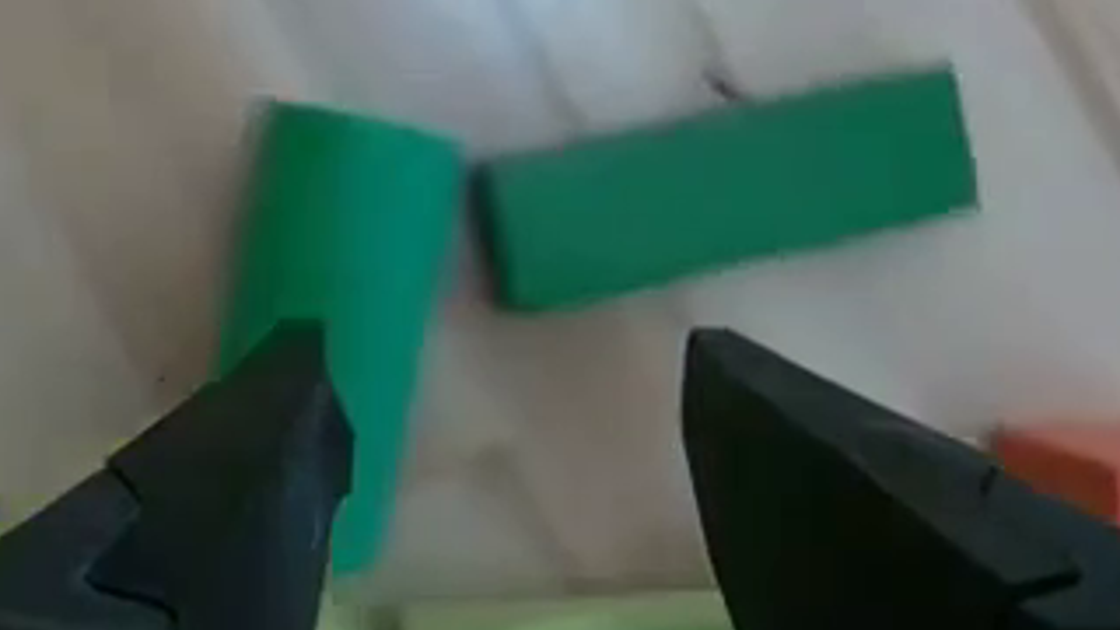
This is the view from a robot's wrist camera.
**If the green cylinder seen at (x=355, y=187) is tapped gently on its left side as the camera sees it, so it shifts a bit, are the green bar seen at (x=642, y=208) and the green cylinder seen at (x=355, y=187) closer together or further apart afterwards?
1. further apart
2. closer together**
2

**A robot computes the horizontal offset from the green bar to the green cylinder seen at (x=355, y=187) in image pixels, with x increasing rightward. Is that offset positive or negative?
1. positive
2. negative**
2

